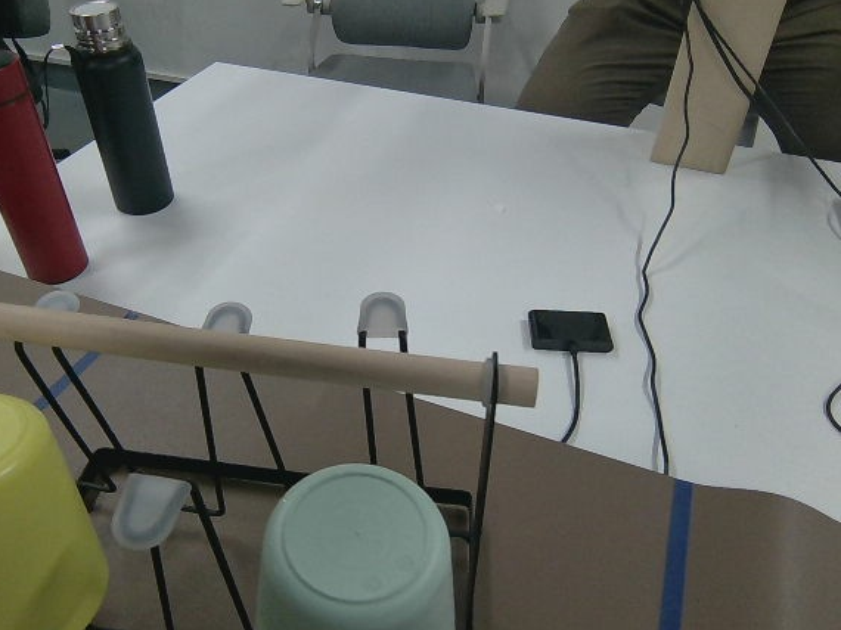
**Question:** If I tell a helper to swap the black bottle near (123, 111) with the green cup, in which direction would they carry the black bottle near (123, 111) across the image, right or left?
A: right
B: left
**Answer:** A

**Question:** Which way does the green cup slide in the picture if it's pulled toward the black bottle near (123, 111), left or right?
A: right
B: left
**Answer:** B

